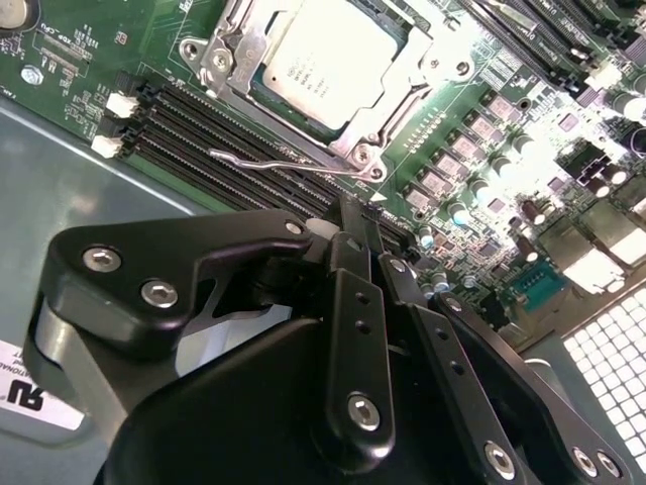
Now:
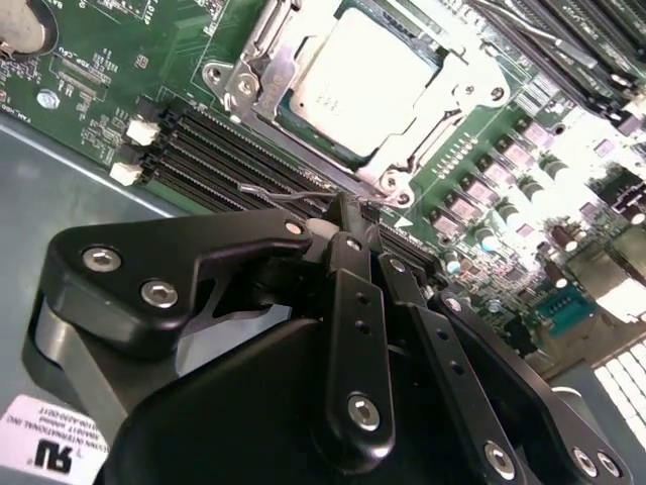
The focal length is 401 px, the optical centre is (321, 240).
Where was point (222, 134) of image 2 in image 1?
[199, 109]
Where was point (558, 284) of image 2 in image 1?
[529, 258]
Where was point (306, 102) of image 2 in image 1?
[278, 76]
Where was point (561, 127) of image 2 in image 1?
[526, 102]
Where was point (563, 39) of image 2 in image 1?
[524, 15]
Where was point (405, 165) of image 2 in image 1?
[376, 138]
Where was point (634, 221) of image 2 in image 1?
[599, 194]
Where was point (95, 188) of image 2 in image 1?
[79, 164]
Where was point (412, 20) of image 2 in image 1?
out of view
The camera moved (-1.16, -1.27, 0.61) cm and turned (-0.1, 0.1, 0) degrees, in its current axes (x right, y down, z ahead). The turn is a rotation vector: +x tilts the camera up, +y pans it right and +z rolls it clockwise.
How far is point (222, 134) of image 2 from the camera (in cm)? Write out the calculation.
In image 1: (199, 109)
Lens distortion: small
With the camera's turn undone = (199, 109) rotated by (0.1, -0.1, 0) degrees = (198, 108)
Parallax in y = 108 − 134 = -26 px
Pixels from centre = 108 − 240 = -132 px
Depth = (focal length × move down − pixels from centre × move ahead) / parallax = (401 × (-1.27) − (-132) × 0.61) / (-26) = (-509.27 − (-80.52)) / (-26) = -428.75 / (-26) = 16.5 cm
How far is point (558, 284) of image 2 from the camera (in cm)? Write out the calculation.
In image 1: (529, 258)
Lens distortion: small
With the camera's turn undone = (529, 258) rotated by (0.1, -0.1, 0) degrees = (528, 257)
Parallax in x = 528 − 558 = -30 px
Pixels from centre = 528 − 321 = 207 px
Depth = (focal length × move right − pixels from centre × move ahead) / parallax = (401 × (-1.16) − 207 × 0.61) / (-30) = (-465.16 − 126.27) / (-30) = -591.43 / (-30) = 19.7 cm
